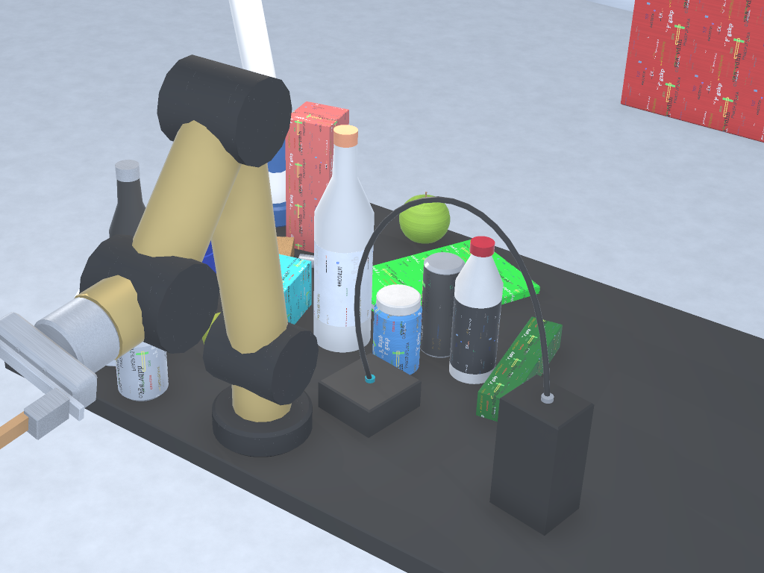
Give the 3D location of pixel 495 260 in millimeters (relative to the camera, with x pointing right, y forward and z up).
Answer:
(167, 1838, 39)

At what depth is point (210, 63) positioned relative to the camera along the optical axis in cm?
122.7

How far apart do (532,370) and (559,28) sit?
325.3 centimetres

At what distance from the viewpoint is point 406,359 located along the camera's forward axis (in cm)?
157.2

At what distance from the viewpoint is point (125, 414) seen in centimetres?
151.5

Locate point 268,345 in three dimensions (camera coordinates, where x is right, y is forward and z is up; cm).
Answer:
(-12.6, 138.7, -6.5)

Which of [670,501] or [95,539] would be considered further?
[95,539]

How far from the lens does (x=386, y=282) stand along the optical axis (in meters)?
1.77

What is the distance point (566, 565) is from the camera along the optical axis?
130.9 cm

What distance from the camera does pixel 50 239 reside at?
3.11 metres

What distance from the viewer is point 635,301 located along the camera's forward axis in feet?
5.81

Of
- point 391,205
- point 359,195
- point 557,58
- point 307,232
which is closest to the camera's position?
point 359,195

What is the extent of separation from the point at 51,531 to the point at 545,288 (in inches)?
39.95

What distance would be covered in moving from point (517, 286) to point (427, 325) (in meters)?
0.22

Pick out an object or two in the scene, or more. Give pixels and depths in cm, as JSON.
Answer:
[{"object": "jar", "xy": [398, 327], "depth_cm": 154.3}, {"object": "box", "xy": [517, 365], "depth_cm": 155.8}]

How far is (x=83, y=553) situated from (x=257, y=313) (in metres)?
0.99

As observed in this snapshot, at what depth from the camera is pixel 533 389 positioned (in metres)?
1.33

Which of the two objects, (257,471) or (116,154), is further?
(116,154)
